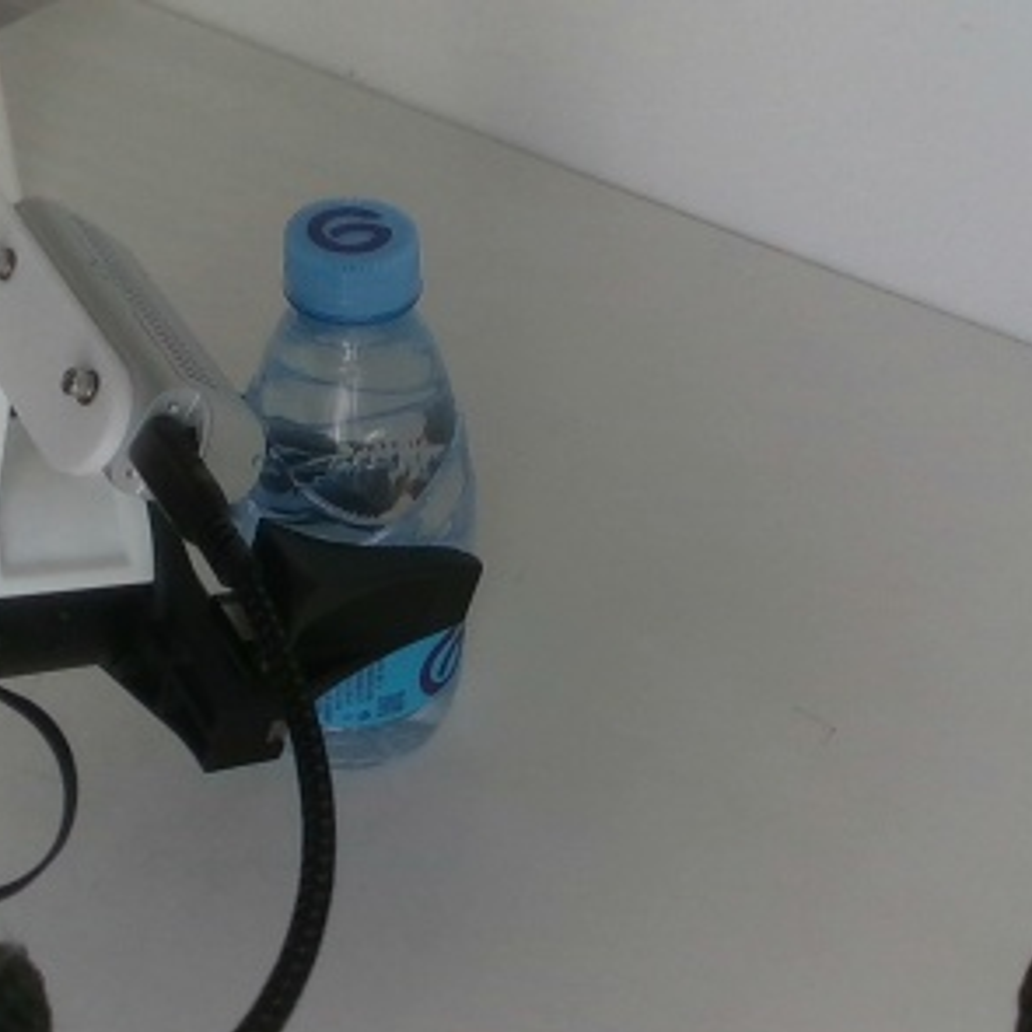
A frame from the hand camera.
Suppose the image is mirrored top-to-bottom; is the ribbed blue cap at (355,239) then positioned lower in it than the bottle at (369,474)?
yes
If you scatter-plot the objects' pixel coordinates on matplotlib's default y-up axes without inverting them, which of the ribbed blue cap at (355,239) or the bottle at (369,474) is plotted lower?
the ribbed blue cap
